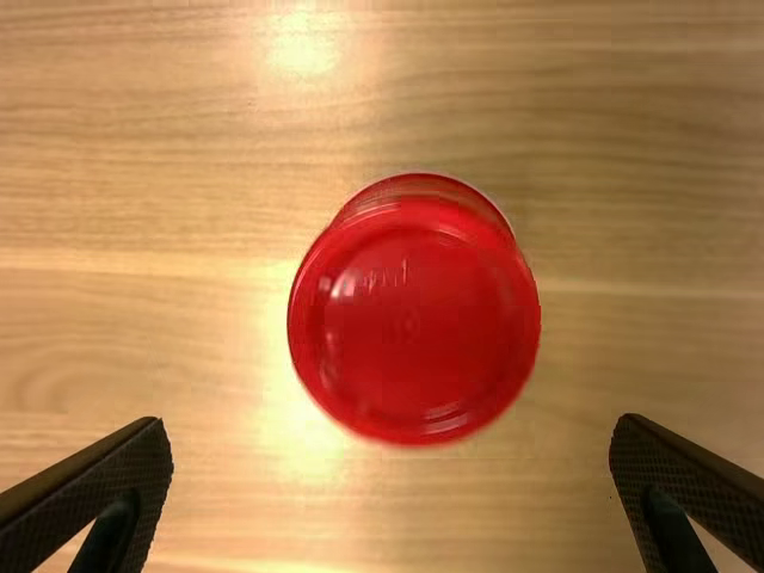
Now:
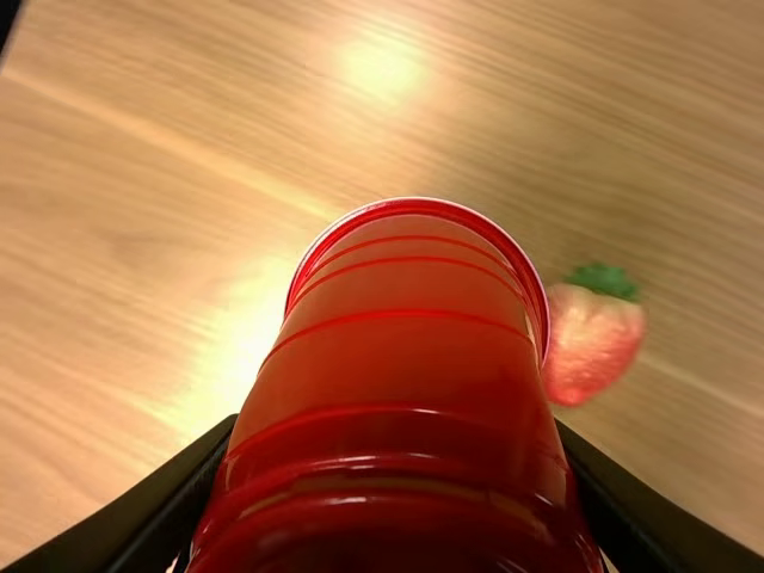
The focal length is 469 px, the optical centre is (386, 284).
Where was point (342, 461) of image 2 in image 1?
moved
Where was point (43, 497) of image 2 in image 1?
out of view
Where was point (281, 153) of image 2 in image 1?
[11, 218]
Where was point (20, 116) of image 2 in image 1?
out of view
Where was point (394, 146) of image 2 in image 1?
[123, 155]
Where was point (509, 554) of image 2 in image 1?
on the gripper
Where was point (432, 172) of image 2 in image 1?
[178, 167]
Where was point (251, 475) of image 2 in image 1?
on the gripper
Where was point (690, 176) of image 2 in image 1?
[489, 28]
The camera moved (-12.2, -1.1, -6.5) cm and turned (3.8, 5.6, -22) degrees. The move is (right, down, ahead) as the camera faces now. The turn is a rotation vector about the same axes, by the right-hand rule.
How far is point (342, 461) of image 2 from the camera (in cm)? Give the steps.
In image 1: it moved, so can't triangulate
Estimated depth: about 6.2 cm
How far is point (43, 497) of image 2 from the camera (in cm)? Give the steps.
In image 1: out of view, so can't triangulate
Estimated depth: about 30.1 cm
